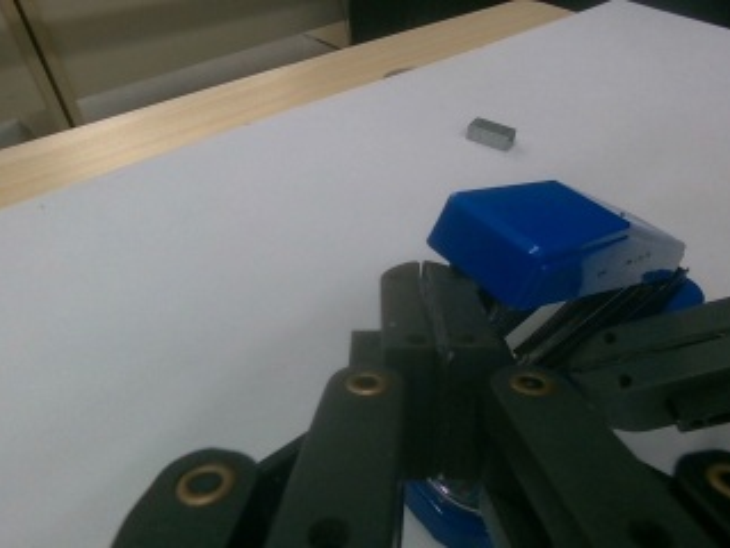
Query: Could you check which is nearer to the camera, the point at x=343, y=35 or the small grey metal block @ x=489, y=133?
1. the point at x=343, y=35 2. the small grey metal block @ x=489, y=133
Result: 2
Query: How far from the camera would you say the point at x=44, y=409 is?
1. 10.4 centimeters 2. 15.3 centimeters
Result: 2
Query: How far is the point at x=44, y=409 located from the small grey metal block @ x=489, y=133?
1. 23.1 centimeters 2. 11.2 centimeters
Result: 1
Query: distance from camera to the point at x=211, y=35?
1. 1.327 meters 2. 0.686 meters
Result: 1
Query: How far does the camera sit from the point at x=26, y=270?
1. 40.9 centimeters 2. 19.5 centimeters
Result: 2
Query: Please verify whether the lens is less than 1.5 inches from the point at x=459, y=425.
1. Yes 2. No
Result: 2
